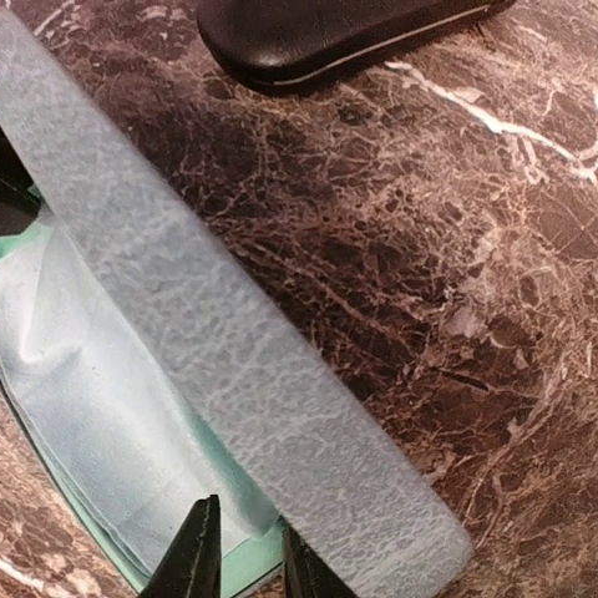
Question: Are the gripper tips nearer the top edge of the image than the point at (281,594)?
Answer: Yes.

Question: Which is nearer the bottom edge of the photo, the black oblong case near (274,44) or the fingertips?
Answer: The fingertips.

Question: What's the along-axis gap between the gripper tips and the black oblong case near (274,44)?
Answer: 9.5 cm.

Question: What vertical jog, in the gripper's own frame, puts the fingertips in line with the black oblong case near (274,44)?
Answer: 11.1 cm up.

